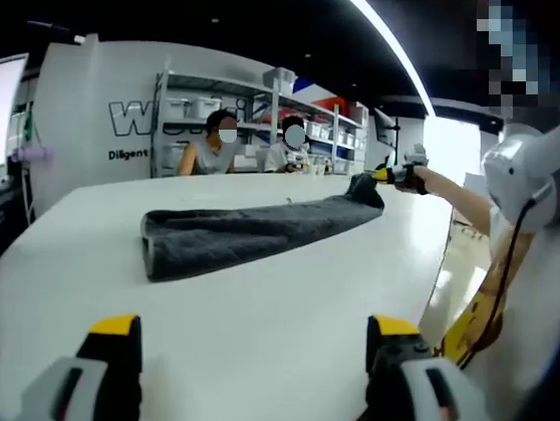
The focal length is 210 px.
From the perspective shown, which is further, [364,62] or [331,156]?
[331,156]

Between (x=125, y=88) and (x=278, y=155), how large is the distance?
2315mm

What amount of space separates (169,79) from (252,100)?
5.776 feet

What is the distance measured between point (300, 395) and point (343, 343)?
0.061 m

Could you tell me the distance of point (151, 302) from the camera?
0.521 feet

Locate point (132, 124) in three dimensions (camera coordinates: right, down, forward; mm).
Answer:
(-1940, -1205, 2175)

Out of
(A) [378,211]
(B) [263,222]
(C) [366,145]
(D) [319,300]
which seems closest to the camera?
(D) [319,300]

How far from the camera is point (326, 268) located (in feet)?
0.858

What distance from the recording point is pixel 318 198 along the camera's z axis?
711mm

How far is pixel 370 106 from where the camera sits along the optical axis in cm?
540.2

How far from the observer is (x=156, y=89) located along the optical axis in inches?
88.42

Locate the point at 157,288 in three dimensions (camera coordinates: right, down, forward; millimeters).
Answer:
(-126, 80, 181)

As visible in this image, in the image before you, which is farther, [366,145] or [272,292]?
[366,145]

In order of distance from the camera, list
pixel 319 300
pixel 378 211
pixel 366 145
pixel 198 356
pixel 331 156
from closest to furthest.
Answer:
pixel 198 356, pixel 319 300, pixel 378 211, pixel 331 156, pixel 366 145

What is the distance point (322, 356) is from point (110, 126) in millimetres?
3126

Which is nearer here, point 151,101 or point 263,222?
point 263,222

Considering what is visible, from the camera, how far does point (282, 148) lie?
211.8cm

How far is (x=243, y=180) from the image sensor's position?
1.006 metres

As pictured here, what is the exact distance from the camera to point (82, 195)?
1.811 feet

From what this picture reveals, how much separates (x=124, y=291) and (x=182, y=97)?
10.298 feet

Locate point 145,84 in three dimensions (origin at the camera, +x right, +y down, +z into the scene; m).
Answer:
(-1.814, -1.789, 2.114)

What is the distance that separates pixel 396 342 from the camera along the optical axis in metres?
0.070

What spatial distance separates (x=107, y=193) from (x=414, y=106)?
23.237ft
